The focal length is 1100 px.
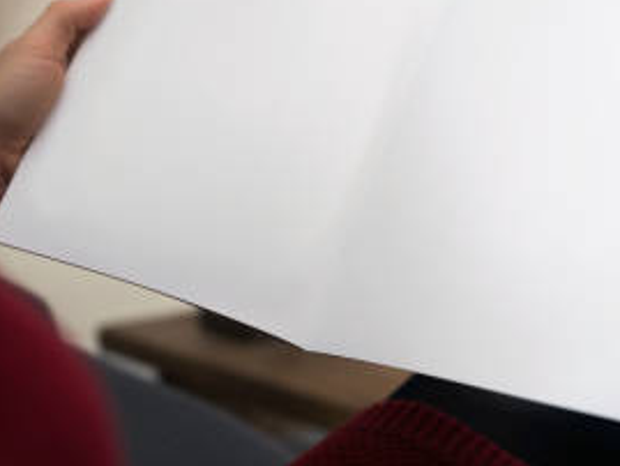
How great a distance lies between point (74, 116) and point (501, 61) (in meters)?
0.26

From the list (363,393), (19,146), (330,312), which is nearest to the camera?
(330,312)

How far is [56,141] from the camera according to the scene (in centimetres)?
67

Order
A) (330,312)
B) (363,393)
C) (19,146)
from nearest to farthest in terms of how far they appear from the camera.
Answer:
(330,312), (19,146), (363,393)

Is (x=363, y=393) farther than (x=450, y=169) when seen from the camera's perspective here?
Yes

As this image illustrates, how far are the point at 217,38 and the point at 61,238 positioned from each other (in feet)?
0.51

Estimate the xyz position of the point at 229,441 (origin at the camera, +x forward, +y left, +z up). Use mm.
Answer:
(1018, 74, -193)

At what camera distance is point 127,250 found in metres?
0.64

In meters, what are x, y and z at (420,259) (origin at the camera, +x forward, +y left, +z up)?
(0.60, -0.06, -0.01)

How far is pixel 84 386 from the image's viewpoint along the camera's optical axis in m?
0.29

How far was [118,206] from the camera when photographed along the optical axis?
0.65 meters

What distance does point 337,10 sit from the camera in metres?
0.68

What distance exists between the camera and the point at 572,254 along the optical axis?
0.57 meters

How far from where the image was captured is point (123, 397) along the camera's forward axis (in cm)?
110

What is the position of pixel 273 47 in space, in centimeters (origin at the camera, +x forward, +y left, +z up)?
(67, 2, 11)

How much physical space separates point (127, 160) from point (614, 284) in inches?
11.5

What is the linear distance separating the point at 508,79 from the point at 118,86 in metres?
0.24

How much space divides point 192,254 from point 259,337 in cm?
93

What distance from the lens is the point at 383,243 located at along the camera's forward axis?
0.62 m

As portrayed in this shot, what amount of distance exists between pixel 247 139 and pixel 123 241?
94 mm

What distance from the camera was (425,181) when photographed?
62cm

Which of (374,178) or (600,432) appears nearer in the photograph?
(374,178)
